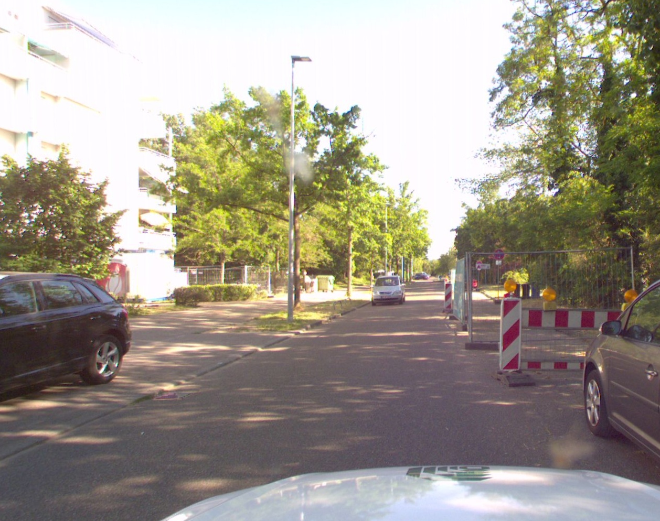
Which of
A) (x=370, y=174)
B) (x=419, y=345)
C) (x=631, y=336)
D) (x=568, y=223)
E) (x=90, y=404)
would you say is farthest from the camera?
(x=370, y=174)

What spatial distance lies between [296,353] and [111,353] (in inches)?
137

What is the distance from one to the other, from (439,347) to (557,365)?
3.51m

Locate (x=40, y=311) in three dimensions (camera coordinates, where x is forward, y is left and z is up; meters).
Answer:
(7.15, 3.41, -0.63)

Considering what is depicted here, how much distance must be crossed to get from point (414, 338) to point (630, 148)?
6.26 m

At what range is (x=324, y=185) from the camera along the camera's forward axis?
69.8 feet

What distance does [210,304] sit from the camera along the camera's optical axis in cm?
2637

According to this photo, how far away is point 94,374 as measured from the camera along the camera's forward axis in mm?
8130

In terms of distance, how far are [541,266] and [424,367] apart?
17801 mm

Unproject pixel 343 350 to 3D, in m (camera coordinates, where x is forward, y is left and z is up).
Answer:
(10.73, -0.36, -1.86)

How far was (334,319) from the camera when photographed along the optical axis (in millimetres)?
19274

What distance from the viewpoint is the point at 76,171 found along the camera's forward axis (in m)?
17.4

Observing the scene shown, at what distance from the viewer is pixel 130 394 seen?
743 centimetres

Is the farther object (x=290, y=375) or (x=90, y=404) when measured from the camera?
(x=290, y=375)

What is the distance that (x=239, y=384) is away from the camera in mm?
7790

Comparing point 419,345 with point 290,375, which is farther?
point 419,345

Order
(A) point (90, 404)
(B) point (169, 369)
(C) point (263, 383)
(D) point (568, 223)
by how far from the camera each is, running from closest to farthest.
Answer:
1. (A) point (90, 404)
2. (C) point (263, 383)
3. (B) point (169, 369)
4. (D) point (568, 223)

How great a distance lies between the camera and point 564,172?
62.6 ft

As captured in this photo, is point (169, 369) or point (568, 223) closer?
point (169, 369)

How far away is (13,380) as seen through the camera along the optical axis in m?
6.76

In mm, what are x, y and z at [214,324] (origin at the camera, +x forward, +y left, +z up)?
(16414, 3281, -1926)

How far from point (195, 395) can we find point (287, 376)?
1.39 m

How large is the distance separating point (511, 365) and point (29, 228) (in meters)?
14.7
